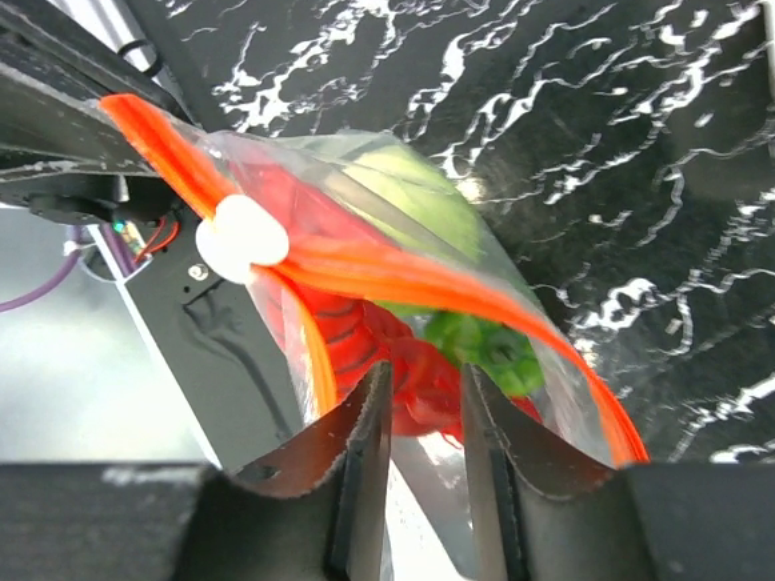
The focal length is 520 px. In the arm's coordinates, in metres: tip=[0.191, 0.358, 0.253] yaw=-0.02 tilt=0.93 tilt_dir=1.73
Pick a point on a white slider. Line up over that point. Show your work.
White slider: at (244, 236)
Where the gripper would land: (505, 344)
Offset right in the picture ~ -0.022 m
Offset up in the picture ~ 0.031 m
Picture right, in the arm's axes = (cos(yaw), sin(yaw)) = (cos(-0.02), sin(-0.02)) = (1.000, -0.020)
Picture up, in the arm's axes = (-sin(yaw), cos(yaw)) = (0.020, 1.000)
Move = offset right * picture right + offset up * picture up = -0.022 * (1.000, -0.020) + 0.031 * (0.020, 1.000) = (-0.021, 0.031) m
Goal = tip + move = (0.191, 0.358) + (-0.021, 0.031) = (0.170, 0.389) m
Distance to move = sqrt((-0.021)**2 + 0.031**2) = 0.037 m
Lined up already (within 0.02 m)? 0.037 >= 0.02, so no
